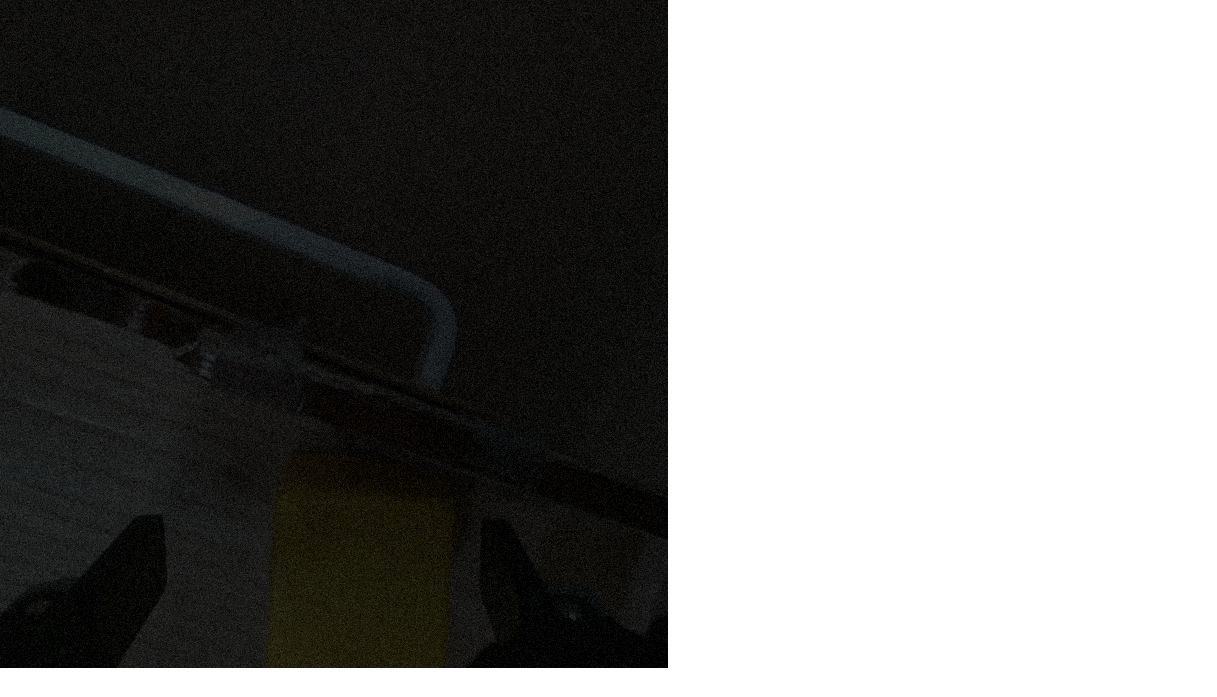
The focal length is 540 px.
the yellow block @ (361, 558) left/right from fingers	Right 0.01 meters
